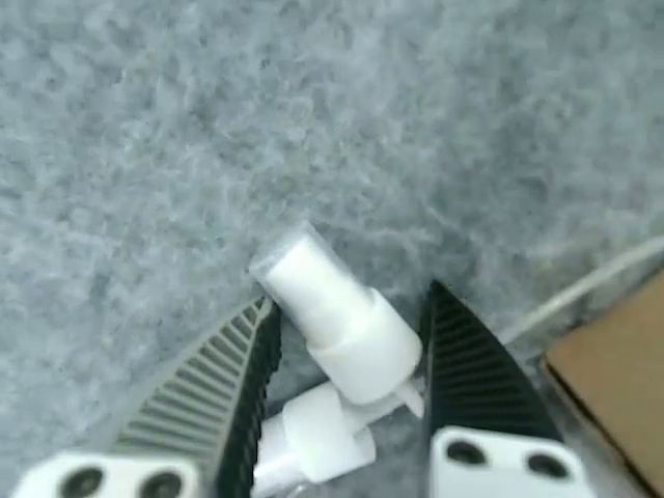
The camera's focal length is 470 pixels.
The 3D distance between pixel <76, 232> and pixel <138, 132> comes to 3.1 cm.
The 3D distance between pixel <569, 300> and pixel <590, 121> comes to 4.7 cm.
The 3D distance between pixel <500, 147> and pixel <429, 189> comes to 1.9 cm.
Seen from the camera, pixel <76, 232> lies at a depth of 11.8 cm.
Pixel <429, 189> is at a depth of 11.5 cm.
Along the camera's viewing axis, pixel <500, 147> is 11.1 cm out.
